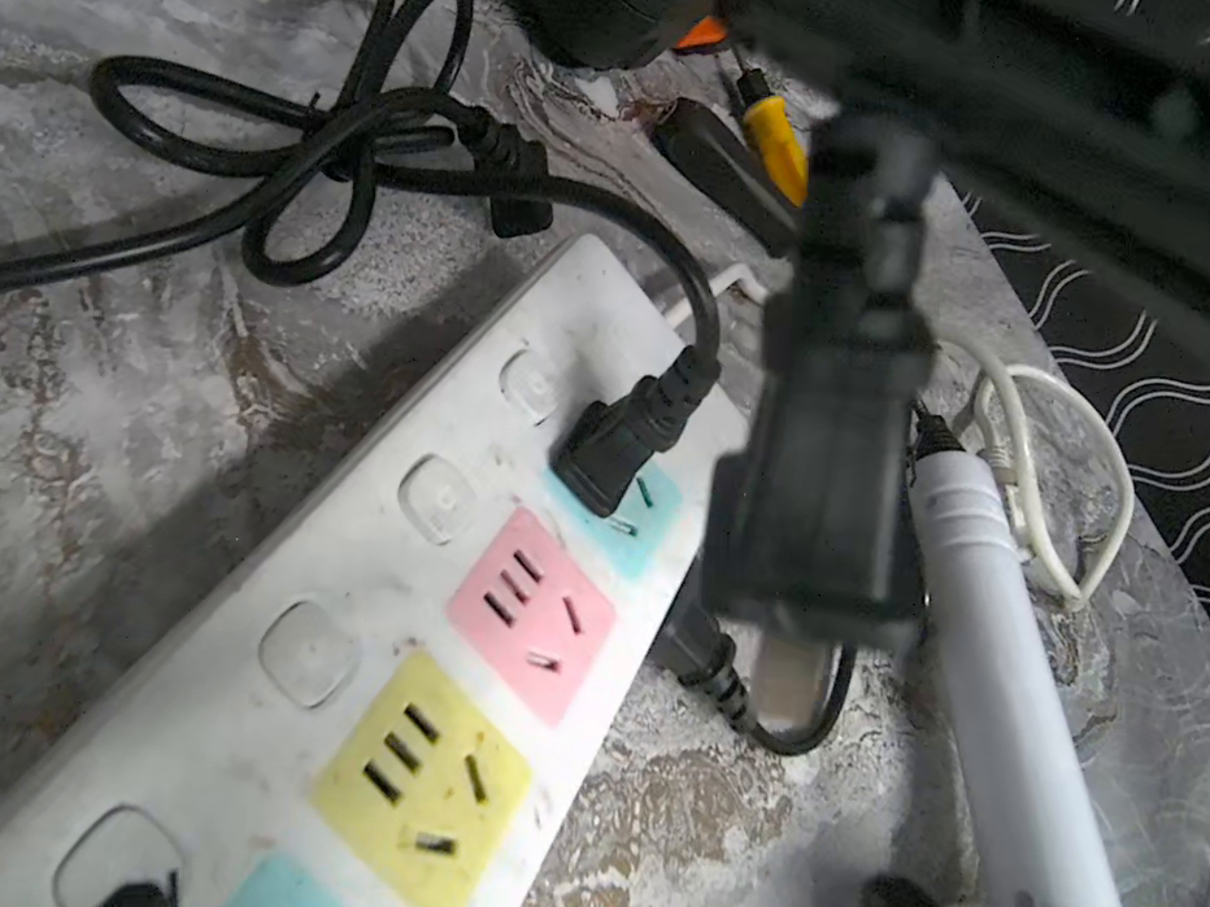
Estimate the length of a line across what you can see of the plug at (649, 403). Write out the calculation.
Physical size: about 4.5 cm
Edge pixels: (571, 493), (697, 350)
Size in pixels = sqrt((697 - 571)^2 + (493 - 350)^2) = 191 px
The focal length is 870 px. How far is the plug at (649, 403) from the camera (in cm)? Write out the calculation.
Distance from the camera = focal length * physical size / size in pixels = 870 * 4.5 / 191 = 20.5 cm
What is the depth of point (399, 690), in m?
0.16
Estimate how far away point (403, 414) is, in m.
0.18
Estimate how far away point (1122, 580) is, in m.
0.46
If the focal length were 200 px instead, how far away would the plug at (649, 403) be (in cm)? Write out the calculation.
Distance from the camera = focal length * physical size / size in pixels = 200 * 4.5 / 191 = 4.7 cm
